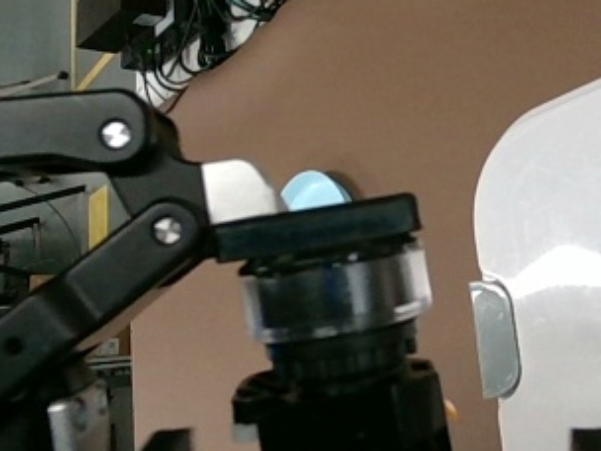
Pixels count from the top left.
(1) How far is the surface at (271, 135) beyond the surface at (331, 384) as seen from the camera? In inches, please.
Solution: Around 32.7 inches, I think.
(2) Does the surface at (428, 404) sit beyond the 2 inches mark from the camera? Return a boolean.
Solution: True
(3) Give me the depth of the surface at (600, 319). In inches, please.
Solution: Looks like 14.2 inches.
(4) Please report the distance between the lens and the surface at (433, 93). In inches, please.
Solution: The camera is 27.6 inches from the surface at (433, 93).
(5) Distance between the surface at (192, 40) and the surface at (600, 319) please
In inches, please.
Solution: They're about 35.2 inches apart.
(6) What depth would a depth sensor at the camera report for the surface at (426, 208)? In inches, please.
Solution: The camera is 27.8 inches from the surface at (426, 208).
